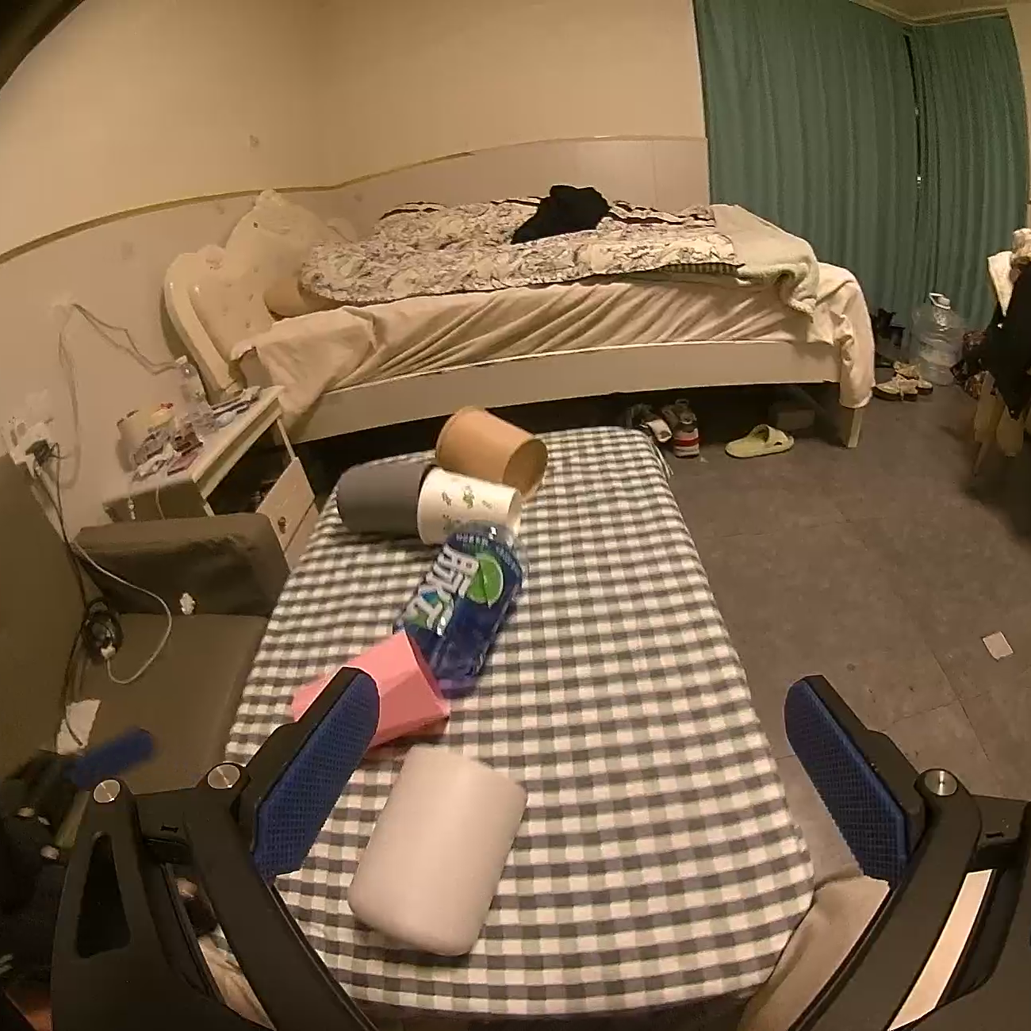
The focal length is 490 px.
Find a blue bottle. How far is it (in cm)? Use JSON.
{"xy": [454, 614], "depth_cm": 30.3}
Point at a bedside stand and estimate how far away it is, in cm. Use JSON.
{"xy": [247, 467], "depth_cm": 114.9}
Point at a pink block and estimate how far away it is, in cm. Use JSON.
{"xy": [410, 703], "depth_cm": 27.2}
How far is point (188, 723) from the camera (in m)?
0.50
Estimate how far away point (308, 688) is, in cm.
27.5
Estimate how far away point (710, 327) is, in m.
1.24
